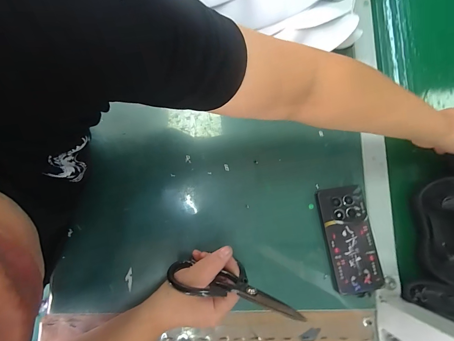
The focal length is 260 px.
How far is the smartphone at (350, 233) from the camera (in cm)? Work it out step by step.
Edges: (339, 186), (361, 294)
Actual size parallel to the image plane ≈ 17.5 cm
Apparent size = √((361 − 339)² + (294 − 186)²) = 110 px
Distance from the camera = focal length × actual size / apparent size = 260 × 17.5 / 110 = 41.4 cm
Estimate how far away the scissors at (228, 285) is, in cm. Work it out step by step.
Edges: (167, 271), (306, 318)
Actual size parallel to the image plane ≈ 18.6 cm
Apparent size = √((306 − 167)² + (318 − 271)²) = 147 px
Distance from the camera = focal length × actual size / apparent size = 260 × 18.6 / 147 = 32.9 cm
